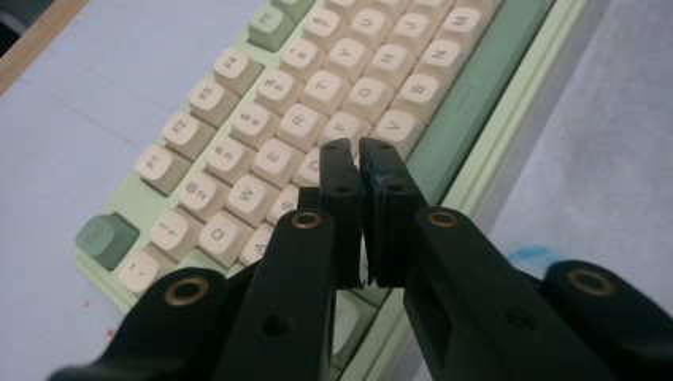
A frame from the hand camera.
**Depth reading at the surface at (456,251)? (Unit: metres)**
0.068 m

**The surface at (388,264) — depth? (Unit: metres)**
0.089 m

**What's the depth to the surface at (399,267)? (Unit: metres)**
0.089 m

**How far is the surface at (388,264) located from the surface at (456,251)? (Unit: metres)**
0.025 m

